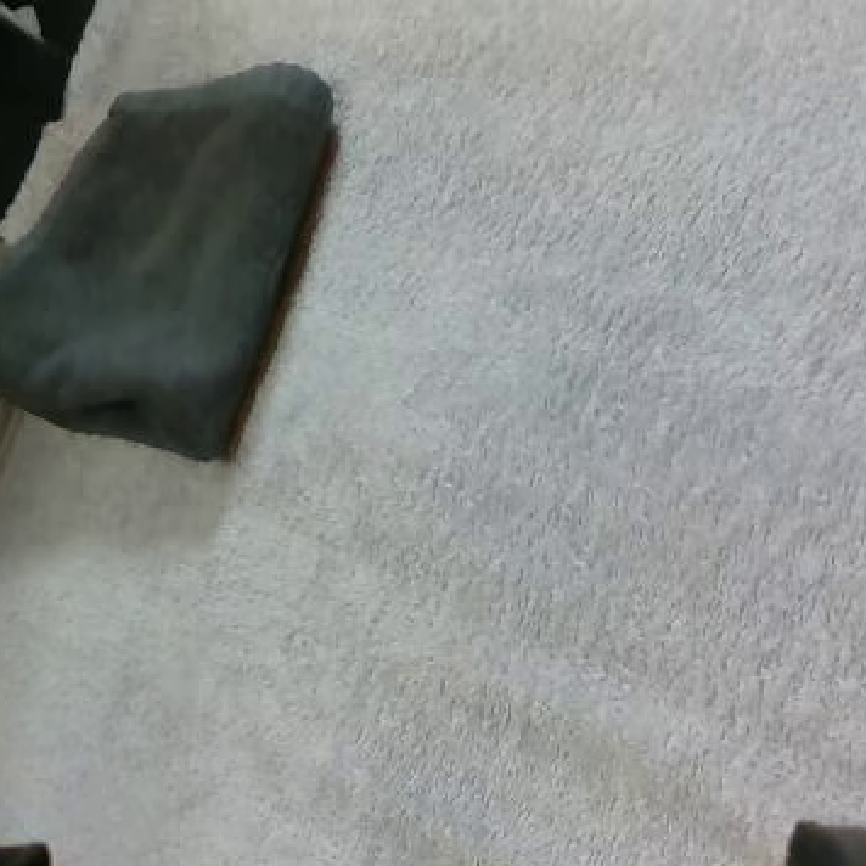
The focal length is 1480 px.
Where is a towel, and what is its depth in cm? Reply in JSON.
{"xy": [125, 317], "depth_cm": 59.4}
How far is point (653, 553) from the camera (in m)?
0.431
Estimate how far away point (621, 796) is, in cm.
41.4
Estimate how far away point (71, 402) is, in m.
0.587
